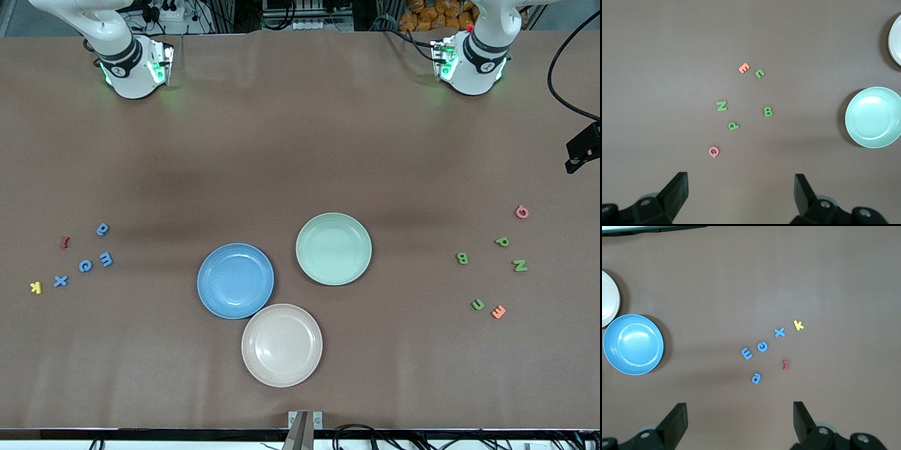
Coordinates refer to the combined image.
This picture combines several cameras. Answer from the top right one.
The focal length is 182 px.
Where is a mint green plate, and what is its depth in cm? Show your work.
Location: (874, 117)
Opposite edges: (872, 87), (872, 148)
Apparent size = 148 − 87 = 61 px
Actual size ≈ 19.7 cm
Distance from the camera = focal length × actual size ÷ apparent size = 182 × 19.7 ÷ 61 = 58.8 cm
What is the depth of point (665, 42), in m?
0.579
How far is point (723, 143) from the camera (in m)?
0.605
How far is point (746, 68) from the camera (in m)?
0.581
